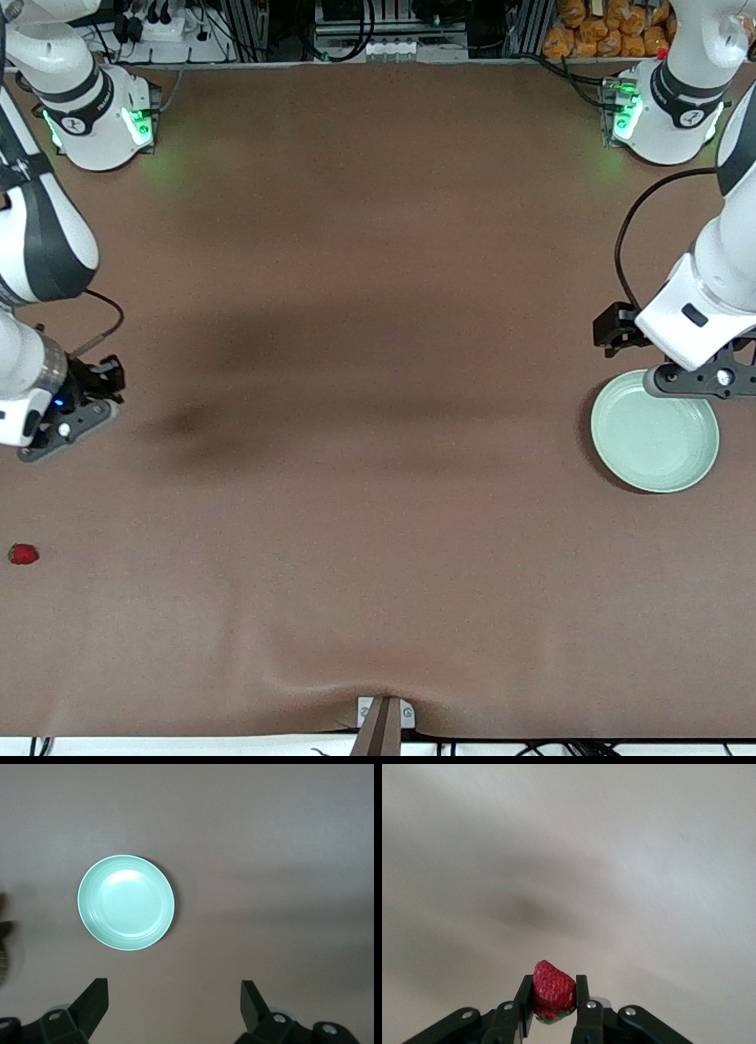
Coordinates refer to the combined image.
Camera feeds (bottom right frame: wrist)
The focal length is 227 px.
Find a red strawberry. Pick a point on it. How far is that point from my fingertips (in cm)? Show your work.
Where the fingertips would meet: pixel (555, 987), depth ≈ 16.4 cm
Red strawberry: pixel (553, 990), depth ≈ 13.3 cm
Ahead = object depth − fingertip depth = 13.3 − 16.4 = -3.1 cm
Right of the fingertips ≈ 0.0 cm
Down from the fingertips ≈ -0.9 cm
Straight-line distance = √(ahead² + right² + down²) = √((-3.1)² + 0.0² + (-0.9)²) = 3.2 cm
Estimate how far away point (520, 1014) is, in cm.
11.8
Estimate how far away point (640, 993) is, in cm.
28.5
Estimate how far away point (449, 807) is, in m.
0.272
